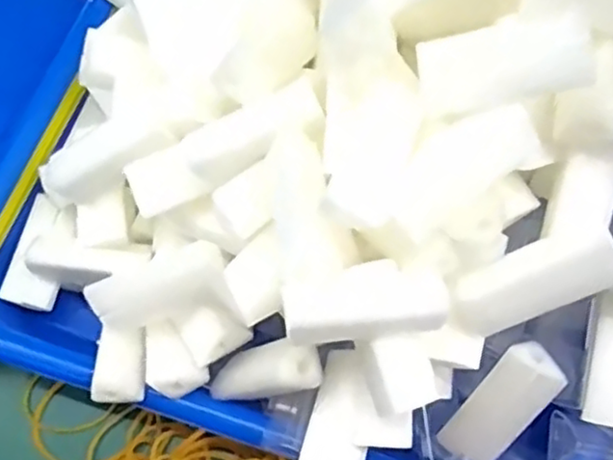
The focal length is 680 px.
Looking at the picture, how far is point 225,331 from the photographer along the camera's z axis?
226 millimetres

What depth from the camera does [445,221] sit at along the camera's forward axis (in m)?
0.196

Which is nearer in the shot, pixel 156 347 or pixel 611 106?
pixel 611 106

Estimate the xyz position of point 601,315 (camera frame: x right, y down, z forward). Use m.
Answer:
(0.092, 0.027, 0.210)

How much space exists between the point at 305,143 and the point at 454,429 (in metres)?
0.108

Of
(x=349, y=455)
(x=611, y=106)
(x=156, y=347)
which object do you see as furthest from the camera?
(x=156, y=347)

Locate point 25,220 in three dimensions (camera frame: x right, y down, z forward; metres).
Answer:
(-0.113, -0.004, 0.272)

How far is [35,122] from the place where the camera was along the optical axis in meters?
0.276

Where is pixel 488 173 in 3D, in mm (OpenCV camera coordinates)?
(52, -16, 194)

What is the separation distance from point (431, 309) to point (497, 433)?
66mm

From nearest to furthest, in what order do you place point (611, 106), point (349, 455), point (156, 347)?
point (611, 106) → point (349, 455) → point (156, 347)

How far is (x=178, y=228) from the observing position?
23.9 cm

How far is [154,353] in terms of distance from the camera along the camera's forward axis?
0.233 metres

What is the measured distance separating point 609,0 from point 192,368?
17.0cm

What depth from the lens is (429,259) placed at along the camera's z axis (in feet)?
0.663

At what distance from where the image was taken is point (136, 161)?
232 mm

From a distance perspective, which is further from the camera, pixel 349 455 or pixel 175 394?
pixel 175 394

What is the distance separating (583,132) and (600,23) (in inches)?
1.18

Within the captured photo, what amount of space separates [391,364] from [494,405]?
45mm

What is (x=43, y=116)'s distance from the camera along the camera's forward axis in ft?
0.919

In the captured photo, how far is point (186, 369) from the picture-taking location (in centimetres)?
23.0

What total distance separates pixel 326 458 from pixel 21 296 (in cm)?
13.6

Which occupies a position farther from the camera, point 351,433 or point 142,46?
point 142,46
